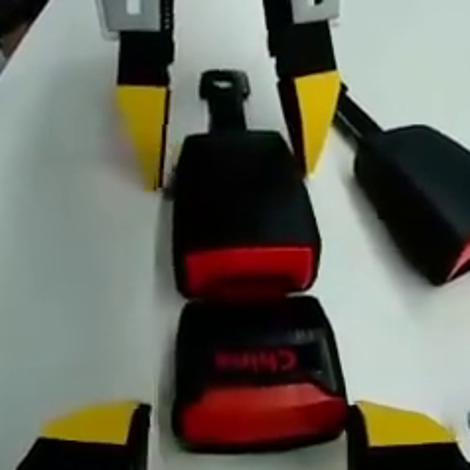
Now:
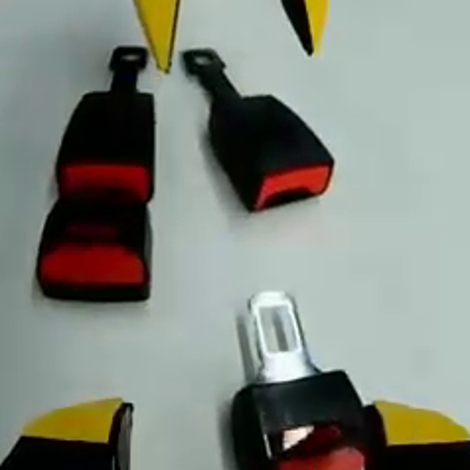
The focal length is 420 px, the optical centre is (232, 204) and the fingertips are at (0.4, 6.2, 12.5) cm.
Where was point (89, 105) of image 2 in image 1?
[191, 153]
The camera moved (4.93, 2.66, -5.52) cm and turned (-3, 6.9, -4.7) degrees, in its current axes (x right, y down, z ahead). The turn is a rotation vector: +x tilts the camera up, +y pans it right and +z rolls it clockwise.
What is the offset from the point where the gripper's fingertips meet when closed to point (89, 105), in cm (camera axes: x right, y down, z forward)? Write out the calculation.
Same point in image 1: (191, 153)
Lens distortion: too large to triangulate
Depth by eye ≈ 22.3 cm
Right of the camera ≈ -8.0 cm
Down from the camera ≈ -5.6 cm
From the fingertips = (right, down, depth) − fingertips = (-8.0, -5.6, 22.3) − (0.4, 6.2, 12.5) = (-8.4, -11.8, 9.8) cm
Between the fingers? no
